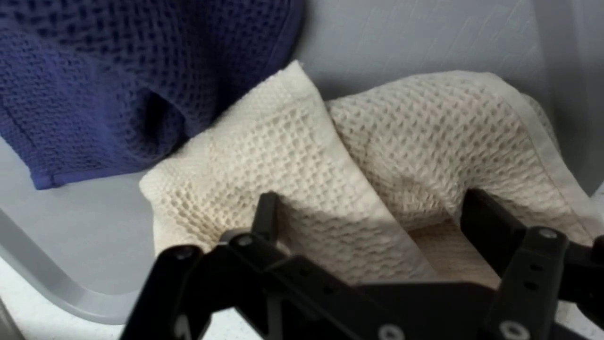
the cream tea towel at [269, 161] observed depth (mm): 139
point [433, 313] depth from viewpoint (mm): 83
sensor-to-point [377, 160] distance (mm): 136
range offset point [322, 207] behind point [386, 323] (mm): 68
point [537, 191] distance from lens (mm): 137
